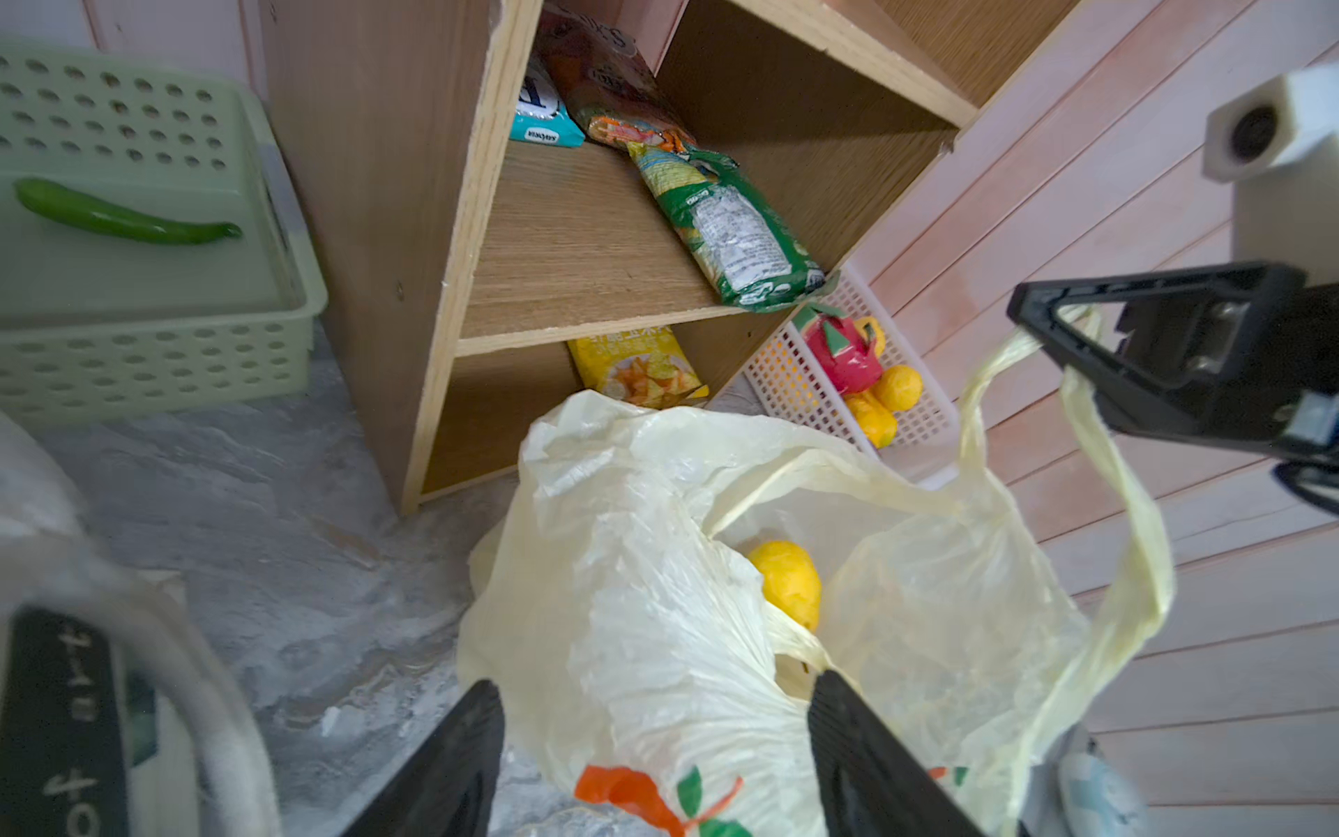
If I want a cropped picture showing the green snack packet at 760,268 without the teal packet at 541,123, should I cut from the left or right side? left
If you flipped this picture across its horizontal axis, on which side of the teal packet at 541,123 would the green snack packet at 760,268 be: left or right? right
